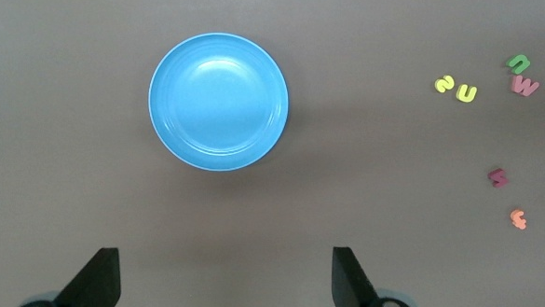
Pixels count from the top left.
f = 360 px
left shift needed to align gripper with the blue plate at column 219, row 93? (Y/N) Y
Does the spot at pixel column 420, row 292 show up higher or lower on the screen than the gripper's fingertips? lower
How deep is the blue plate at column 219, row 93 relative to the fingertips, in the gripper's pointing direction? 0.366 metres
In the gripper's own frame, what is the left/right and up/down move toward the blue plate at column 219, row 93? left 0.034 metres, up 0.067 metres
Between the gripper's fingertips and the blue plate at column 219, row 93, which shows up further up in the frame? the blue plate at column 219, row 93
